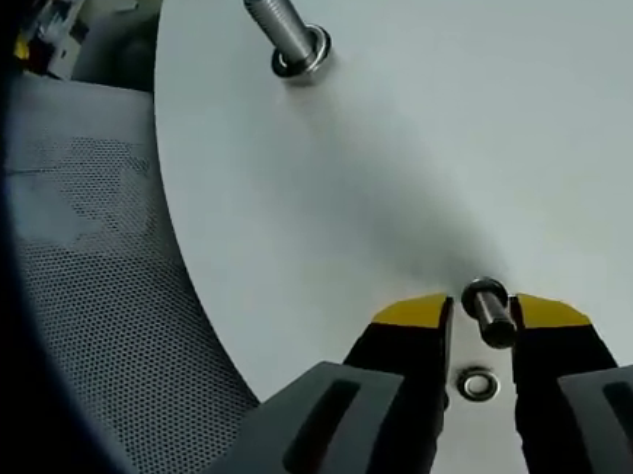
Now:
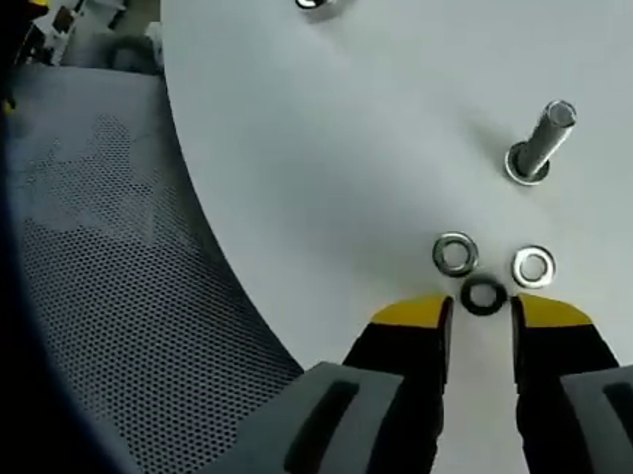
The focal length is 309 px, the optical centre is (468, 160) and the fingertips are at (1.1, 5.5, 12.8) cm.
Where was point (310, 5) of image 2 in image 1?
[286, 72]
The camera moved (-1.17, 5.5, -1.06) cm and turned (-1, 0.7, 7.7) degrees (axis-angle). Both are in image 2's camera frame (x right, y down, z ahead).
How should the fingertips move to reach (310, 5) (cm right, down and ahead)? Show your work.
Match in image 1: (286, 72)
Lens distortion: too large to triangulate
Depth: about 15.0 cm
Right of the camera: about -9.5 cm
Down from the camera: about -9.4 cm
From the fingertips = (right, down, depth) - fingertips = (-9.5, -9.4, 15.0) - (1.1, 5.5, 12.8) = (-10.6, -14.9, 2.2) cm
Between the fingers? no
